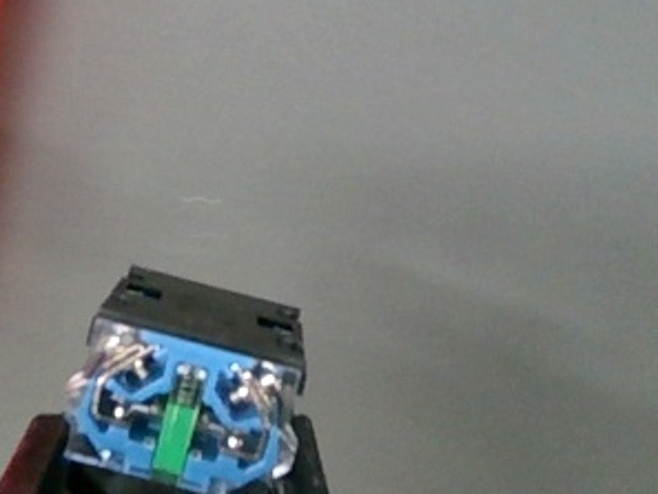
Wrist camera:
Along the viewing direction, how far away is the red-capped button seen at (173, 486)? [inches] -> Around 5.2 in
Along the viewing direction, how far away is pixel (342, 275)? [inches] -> Around 12.0 in
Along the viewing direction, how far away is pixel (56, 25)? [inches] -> Around 11.1 in
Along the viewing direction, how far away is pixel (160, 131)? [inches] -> Around 11.5 in
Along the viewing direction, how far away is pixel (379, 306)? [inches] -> Around 12.2 in
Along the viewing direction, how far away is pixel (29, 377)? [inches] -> Around 13.2 in
